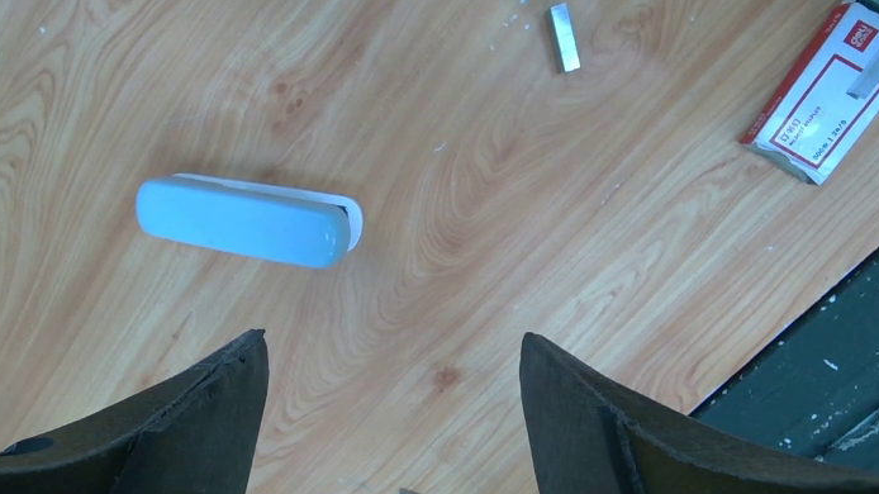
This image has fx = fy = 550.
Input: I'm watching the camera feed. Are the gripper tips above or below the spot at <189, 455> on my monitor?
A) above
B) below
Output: A
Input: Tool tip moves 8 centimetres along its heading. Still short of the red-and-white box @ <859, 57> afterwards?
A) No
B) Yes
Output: B
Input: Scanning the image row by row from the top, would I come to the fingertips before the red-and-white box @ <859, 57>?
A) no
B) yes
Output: A
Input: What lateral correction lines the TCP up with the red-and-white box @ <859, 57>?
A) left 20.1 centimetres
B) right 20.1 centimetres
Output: B
